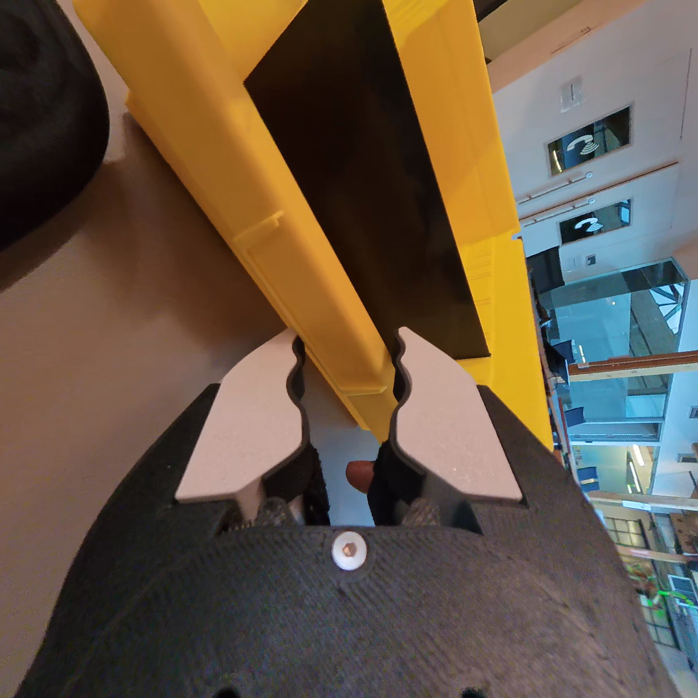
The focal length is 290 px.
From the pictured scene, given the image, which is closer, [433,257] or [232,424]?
[232,424]

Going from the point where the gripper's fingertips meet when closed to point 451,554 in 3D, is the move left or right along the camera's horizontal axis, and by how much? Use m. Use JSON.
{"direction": "right", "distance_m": 0.018}

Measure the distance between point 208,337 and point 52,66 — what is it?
8.1 cm

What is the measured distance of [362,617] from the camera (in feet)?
0.14

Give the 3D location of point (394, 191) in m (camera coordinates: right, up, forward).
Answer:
(0.023, 0.077, 0.144)

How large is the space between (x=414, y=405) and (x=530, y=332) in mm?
169

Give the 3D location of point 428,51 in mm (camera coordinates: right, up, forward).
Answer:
(66, 244, 241)

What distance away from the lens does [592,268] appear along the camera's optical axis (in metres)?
4.63

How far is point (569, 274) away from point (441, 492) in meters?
6.08

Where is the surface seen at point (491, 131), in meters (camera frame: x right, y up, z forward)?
(0.127, 0.195, 0.262)

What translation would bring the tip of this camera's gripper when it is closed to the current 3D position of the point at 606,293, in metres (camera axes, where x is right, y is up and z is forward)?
(3.911, 0.834, 4.302)

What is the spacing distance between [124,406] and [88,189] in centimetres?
6.9

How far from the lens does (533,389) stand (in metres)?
0.18

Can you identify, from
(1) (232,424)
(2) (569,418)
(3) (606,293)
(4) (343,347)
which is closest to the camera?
(1) (232,424)

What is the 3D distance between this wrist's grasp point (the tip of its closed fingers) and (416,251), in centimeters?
6.0

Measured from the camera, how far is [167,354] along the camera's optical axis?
4.03 inches

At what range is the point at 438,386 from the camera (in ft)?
0.30

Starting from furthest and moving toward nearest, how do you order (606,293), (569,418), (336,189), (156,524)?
(606,293), (569,418), (336,189), (156,524)

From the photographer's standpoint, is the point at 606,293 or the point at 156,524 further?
the point at 606,293

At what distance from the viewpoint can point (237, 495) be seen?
62 millimetres

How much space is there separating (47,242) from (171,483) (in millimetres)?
76

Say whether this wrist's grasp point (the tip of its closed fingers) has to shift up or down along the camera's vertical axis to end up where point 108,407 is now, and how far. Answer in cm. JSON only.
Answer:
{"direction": "down", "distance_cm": 2.6}

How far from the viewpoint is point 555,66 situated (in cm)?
319.4

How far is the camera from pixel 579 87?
127.87 inches

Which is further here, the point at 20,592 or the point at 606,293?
the point at 606,293

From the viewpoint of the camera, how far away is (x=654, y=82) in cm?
307.4

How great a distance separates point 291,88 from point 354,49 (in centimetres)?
3.2
